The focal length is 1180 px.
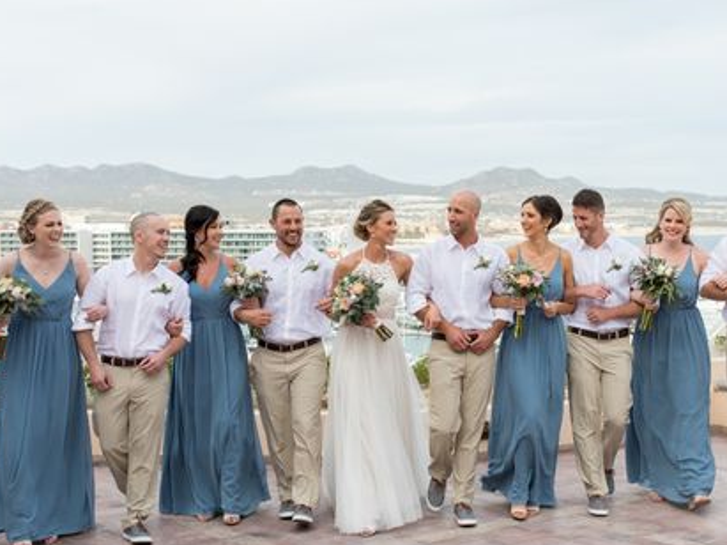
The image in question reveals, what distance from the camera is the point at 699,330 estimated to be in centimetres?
829

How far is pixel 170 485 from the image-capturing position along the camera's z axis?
26.5ft

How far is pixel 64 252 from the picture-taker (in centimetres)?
740

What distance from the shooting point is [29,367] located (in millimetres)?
7279

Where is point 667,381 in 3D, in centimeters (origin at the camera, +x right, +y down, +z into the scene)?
(218, 78, 833)

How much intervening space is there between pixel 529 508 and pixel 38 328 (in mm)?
3426

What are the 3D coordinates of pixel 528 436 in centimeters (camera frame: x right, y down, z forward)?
(112, 111, 795)

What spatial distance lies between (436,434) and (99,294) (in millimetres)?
2398

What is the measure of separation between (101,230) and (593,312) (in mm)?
3813

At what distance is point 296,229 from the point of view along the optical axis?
25.7ft

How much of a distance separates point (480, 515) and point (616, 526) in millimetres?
948

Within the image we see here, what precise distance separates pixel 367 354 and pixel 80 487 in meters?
2.00

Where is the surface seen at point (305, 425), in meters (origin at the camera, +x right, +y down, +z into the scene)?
(-0.38, 1.01, 7.76)

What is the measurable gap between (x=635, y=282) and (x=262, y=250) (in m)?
2.56

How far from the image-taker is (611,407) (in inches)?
322

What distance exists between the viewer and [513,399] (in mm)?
8045

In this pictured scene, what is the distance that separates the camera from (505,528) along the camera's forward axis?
7.56 m

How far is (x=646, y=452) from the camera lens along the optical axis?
8.46 metres
